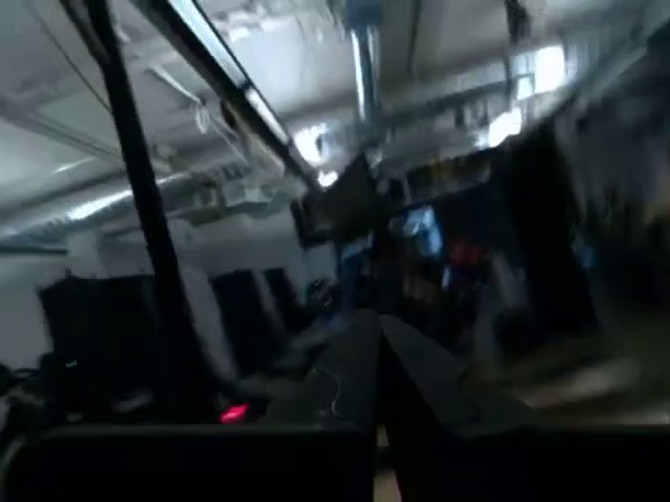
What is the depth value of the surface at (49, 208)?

10.6 ft

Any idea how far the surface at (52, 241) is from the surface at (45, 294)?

4.6 ft

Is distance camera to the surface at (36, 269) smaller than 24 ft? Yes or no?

yes

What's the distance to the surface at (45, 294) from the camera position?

7.5 ft

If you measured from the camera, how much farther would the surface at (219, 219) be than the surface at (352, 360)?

12.2 ft

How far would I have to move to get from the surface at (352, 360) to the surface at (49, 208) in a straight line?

12.4 ft

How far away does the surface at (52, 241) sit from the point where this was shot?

11.4 ft

